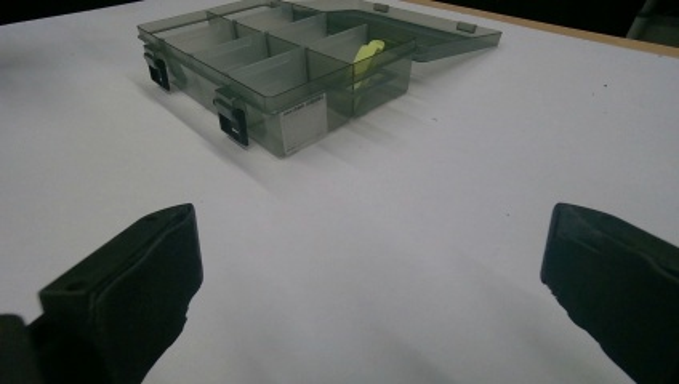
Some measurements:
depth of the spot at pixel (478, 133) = 0.232 m
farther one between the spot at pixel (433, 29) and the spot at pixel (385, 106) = the spot at pixel (433, 29)
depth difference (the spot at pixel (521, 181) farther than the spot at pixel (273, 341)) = 0.066 m
